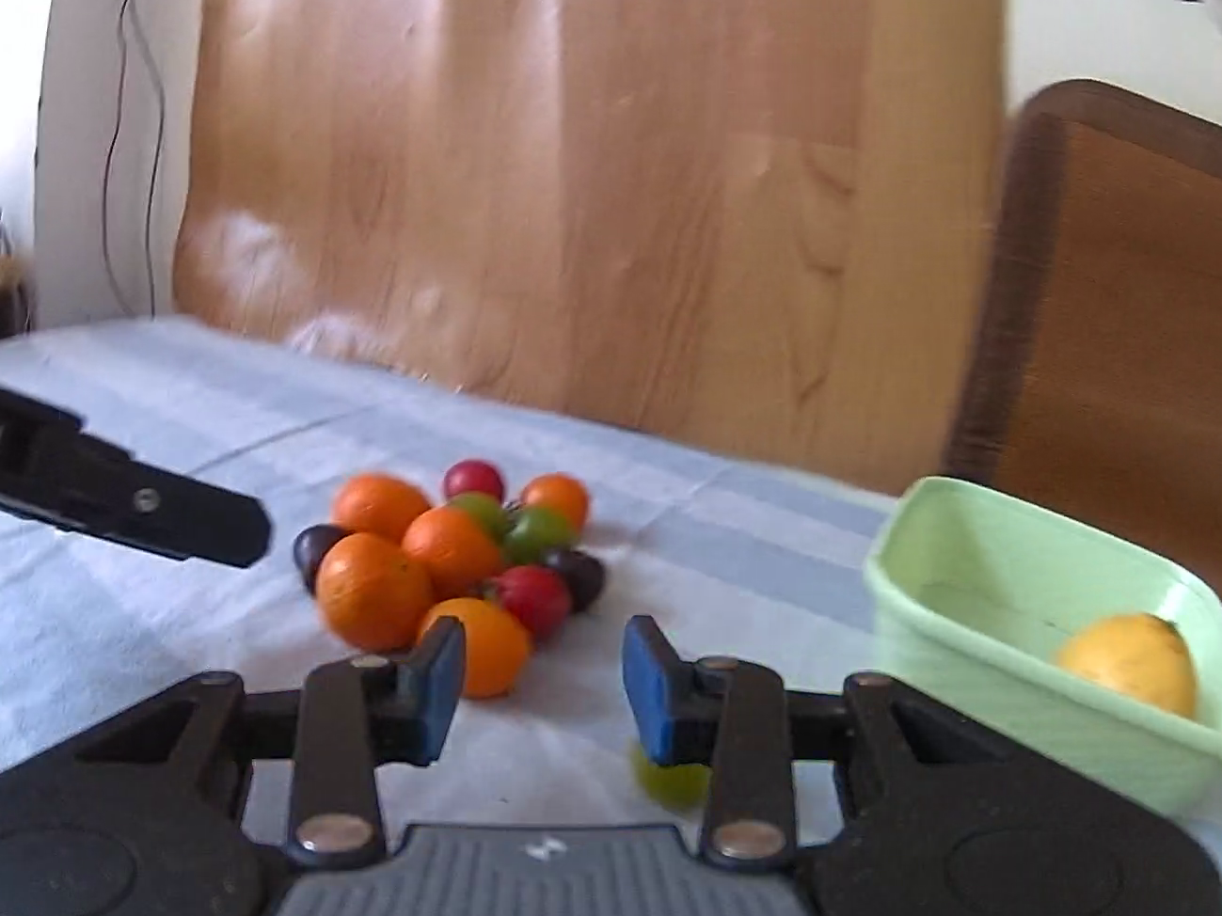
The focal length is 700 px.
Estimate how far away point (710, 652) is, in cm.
24.3
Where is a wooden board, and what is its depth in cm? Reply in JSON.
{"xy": [638, 145], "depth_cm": 44.3}
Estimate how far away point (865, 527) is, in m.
0.39
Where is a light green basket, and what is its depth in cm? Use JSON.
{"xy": [977, 577], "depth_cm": 29.5}
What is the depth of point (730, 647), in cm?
24.6
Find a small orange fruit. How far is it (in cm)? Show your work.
Position in the image: (497, 641)
Edge pixels: (451, 600), (513, 687)
Apparent size = sqrt((513 - 451)^2 + (687 - 600)^2) = 107 px
Actual size ≈ 3.3 cm
Depth = focal length * actual size / apparent size = 700 * 3.3 / 107 = 21.6 cm
